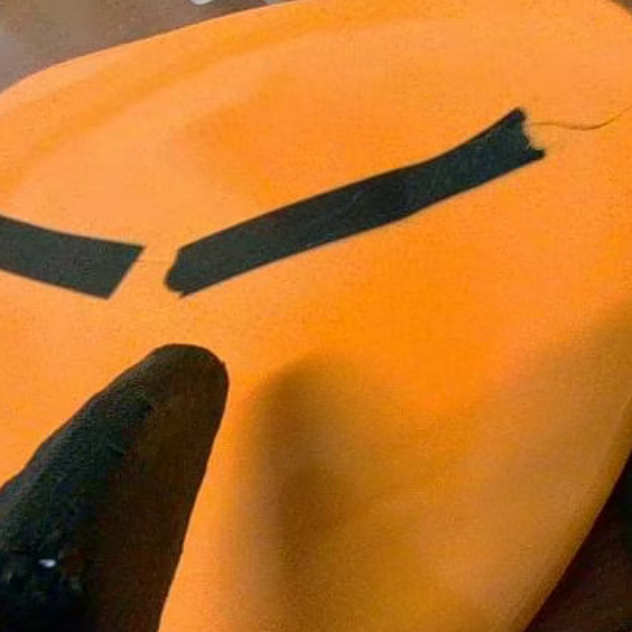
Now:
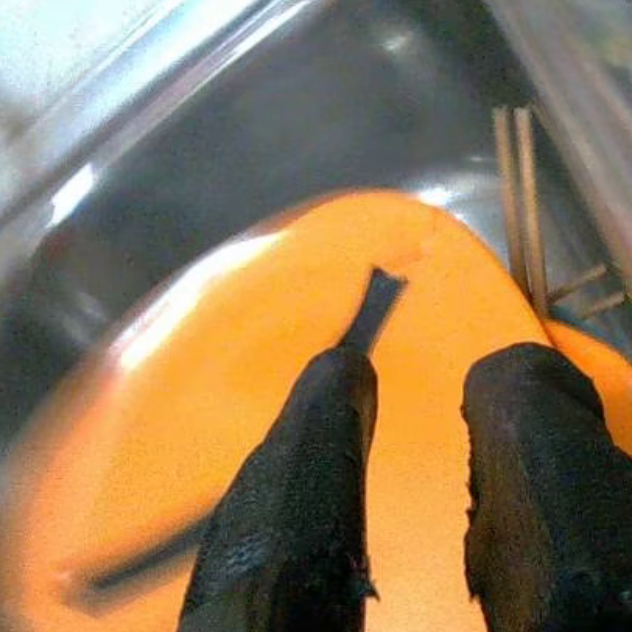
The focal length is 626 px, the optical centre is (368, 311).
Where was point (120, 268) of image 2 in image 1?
out of view
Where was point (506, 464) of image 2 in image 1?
on the gripper
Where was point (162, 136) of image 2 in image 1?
out of view
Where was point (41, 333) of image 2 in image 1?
out of view
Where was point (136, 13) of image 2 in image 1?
out of view
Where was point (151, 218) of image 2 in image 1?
out of view
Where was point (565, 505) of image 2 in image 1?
on the gripper
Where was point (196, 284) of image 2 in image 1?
out of view
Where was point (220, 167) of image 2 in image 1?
out of view
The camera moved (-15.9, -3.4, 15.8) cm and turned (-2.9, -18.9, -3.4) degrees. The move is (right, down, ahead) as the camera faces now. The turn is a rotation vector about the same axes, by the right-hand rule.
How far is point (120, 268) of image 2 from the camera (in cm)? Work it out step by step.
Match in image 1: out of view, so can't triangulate
Depth by eye ≈ 42.1 cm
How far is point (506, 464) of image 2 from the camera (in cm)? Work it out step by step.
Match in image 1: it moves with the camera, so can't triangulate
Depth by eye ≈ 7.2 cm
